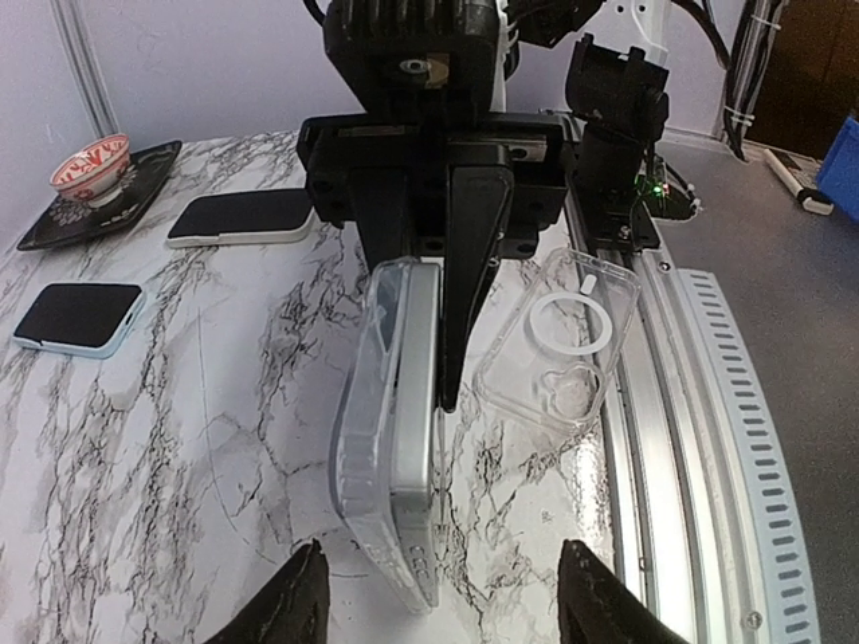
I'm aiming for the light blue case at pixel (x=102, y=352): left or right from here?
left
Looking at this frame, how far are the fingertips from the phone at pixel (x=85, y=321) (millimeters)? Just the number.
370
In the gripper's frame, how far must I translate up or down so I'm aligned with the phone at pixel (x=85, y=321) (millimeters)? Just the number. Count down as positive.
31
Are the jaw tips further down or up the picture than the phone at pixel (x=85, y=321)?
down
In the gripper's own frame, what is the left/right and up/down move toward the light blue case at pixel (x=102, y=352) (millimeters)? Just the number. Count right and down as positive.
-264, 47
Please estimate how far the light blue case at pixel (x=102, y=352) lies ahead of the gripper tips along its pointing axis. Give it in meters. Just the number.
0.192
